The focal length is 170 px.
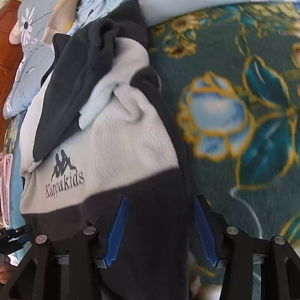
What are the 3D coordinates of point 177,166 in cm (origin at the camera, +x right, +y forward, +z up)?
(2.1, 12.6, -1.3)

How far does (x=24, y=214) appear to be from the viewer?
0.940ft

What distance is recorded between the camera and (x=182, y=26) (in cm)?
17.4

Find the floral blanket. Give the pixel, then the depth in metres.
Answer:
[281, 132], 0.096 metres

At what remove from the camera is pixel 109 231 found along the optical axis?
0.253 ft

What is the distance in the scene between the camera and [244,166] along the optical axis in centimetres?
10.9

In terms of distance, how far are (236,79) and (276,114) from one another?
0.05m

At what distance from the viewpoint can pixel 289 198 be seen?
8.4 cm

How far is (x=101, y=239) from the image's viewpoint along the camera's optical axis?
7.2 cm

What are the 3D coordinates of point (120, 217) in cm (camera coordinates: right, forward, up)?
(-1.9, 9.4, -4.1)

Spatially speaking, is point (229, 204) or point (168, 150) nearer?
point (229, 204)

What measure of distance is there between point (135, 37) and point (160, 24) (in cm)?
6.5

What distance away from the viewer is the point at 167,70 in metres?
0.17

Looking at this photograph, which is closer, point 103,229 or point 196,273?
point 103,229

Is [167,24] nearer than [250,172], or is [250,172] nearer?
[250,172]

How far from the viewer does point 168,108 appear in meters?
0.15

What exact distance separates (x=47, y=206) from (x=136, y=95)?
242mm

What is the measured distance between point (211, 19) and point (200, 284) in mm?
285
